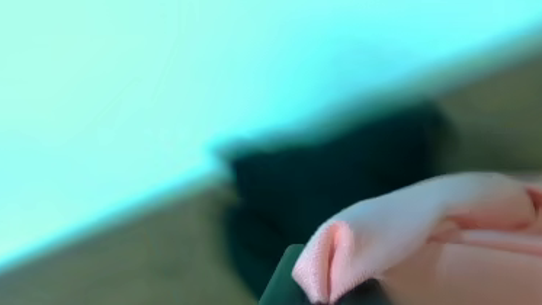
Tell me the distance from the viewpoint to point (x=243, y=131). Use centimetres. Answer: Its depth is about 52.3cm.
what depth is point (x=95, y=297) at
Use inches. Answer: The depth is 21.2in.
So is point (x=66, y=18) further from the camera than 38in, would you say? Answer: No
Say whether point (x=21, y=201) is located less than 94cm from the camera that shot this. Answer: Yes
